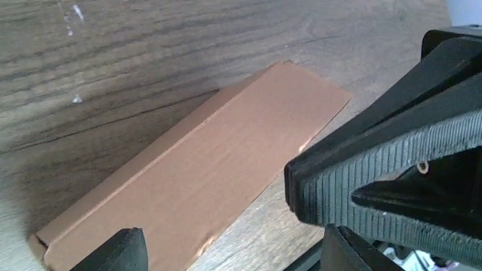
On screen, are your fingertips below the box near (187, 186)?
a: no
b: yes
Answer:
b: yes
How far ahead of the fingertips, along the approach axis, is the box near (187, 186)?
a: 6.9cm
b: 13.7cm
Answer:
a: 6.9cm
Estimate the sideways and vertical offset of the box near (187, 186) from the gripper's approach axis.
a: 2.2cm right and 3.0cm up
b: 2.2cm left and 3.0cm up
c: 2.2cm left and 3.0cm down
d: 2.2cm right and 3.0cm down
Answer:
c: 2.2cm left and 3.0cm down
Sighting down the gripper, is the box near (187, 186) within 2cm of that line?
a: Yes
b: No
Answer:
b: No
